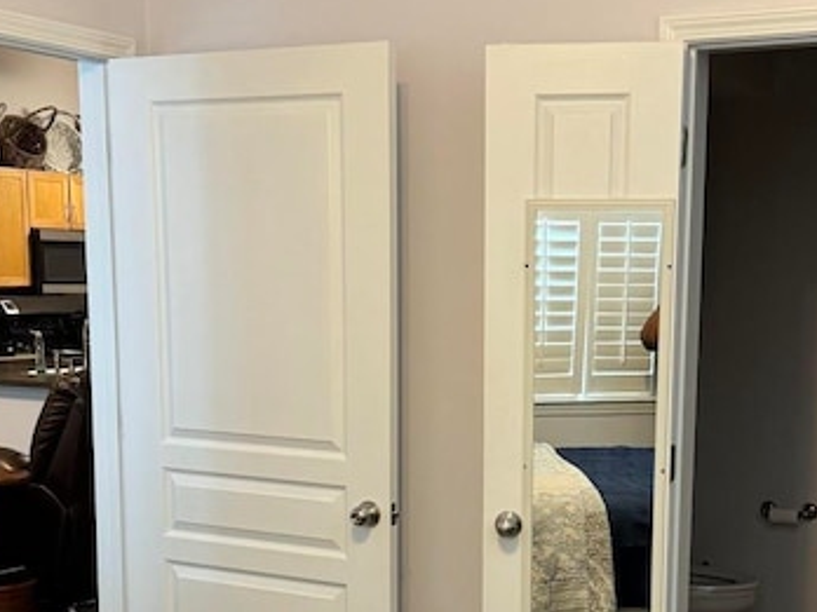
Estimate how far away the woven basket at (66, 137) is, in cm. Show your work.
Edges: (65, 111), (62, 173)
Actual span ≈ 37.0 cm
Span in the image = √((65 - 62)² + (173 - 111)²) = 62 px
Focal length ≈ 1380 px
Depth = focal length · actual span / span in the image = 1380 · 37.0 / 62 = 823.5 cm
